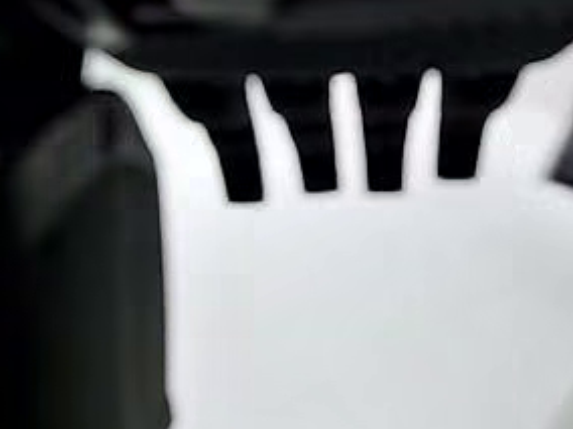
(1) How far away does point (89, 256) sit from the point where this was shot?
A. 2.7 inches
B. 1.6 inches
Solution: A
(2) How distant is point (281, 3) from point (333, 11)? Answer in inches.
Solution: 0.2 inches
(3) How far into the scene is point (333, 11), counting from the camera?
A. 2.4 inches
B. 8.6 inches
C. 4.5 inches
D. 1.2 inches
Solution: A
(4) So is point (327, 21) further from the camera than 1 inch, would you say?
A. No
B. Yes
Solution: B
(5) Tell me the distance between point (327, 21) and point (313, 73). Answer in inches.
Solution: 0.6 inches
(6) distance camera point (281, 3)
A. 2.4 inches
B. 4.1 inches
Solution: A
